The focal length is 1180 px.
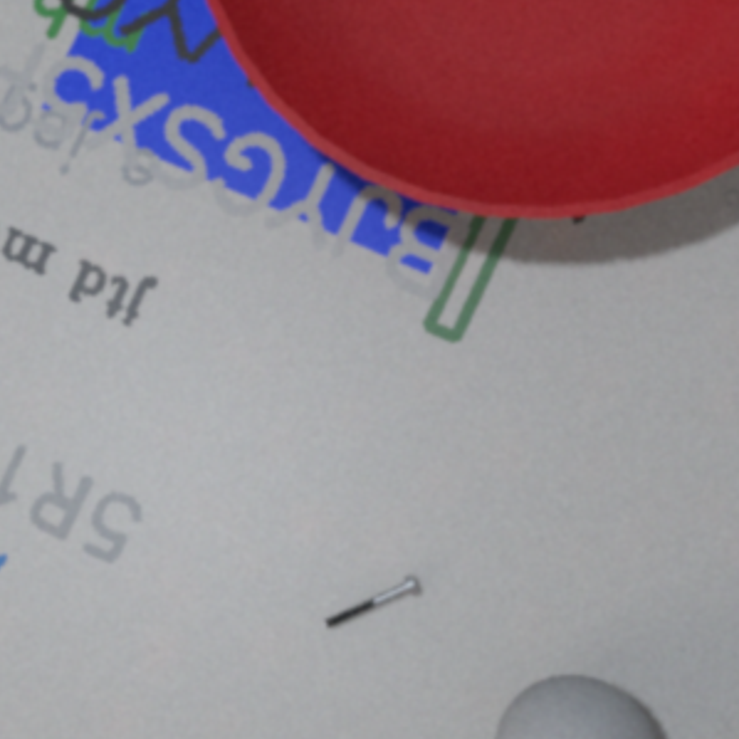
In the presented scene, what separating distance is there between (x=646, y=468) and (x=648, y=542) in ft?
0.07

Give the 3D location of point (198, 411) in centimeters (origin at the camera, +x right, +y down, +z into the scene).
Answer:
(-4.9, 1.2, 33.3)

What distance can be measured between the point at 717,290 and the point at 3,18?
22.2 cm

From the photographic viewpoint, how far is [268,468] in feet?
1.08

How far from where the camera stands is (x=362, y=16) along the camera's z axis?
1.135 feet

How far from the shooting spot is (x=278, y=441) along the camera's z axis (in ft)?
1.08

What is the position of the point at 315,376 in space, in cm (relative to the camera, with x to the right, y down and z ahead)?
(-1.5, 0.2, 33.4)

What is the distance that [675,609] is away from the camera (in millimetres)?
318

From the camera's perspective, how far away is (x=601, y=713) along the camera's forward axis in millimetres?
280

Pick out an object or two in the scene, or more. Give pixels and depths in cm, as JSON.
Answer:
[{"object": "bolt", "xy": [374, 601], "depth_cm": 31.7}]

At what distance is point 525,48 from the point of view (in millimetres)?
343

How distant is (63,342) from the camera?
0.34 meters

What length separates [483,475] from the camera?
32.6 cm
